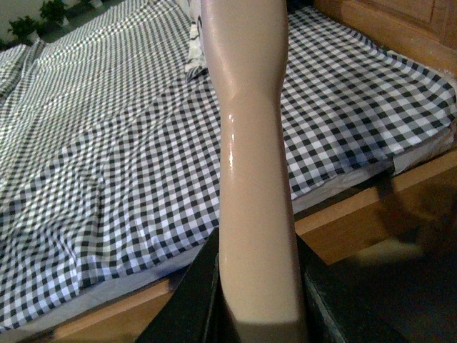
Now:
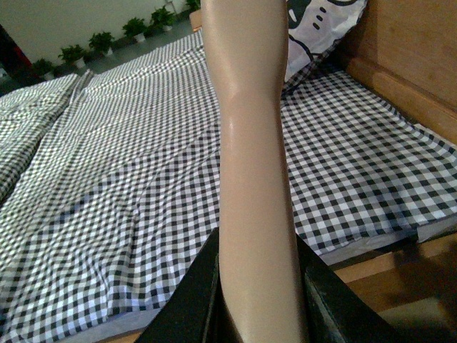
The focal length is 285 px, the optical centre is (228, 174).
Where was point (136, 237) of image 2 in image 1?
[103, 205]
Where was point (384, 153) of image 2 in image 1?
[356, 85]
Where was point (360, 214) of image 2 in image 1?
[334, 150]
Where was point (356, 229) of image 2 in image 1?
[331, 166]
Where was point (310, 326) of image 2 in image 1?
on the gripper
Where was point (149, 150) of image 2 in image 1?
[110, 115]
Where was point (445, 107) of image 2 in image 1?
[418, 26]
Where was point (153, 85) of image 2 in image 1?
[110, 47]
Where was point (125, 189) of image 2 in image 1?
[87, 158]
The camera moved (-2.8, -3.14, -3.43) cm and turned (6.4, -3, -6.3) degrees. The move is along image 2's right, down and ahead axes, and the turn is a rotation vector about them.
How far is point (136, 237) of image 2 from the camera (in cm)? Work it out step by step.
Match in image 1: (103, 205)
Lens distortion: small
With the camera's turn undone = (103, 205) rotated by (-6.4, 3, 6.3) degrees = (114, 224)
Shift in x = 114 - 136 = -22 px
Pixels from centre = 114 - 228 = -114 px
Depth = (focal length * move right - pixels from centre * move ahead) / shift = (285 * (-2.8) - (-114) * (-3.43)) / (-22) = (-798 - 391.02) / (-22) = -1189.02 / (-22) = 54.0 cm
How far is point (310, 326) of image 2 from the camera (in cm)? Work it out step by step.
Match in image 1: it moves with the camera, so can't triangulate
Depth ≈ 8.1 cm
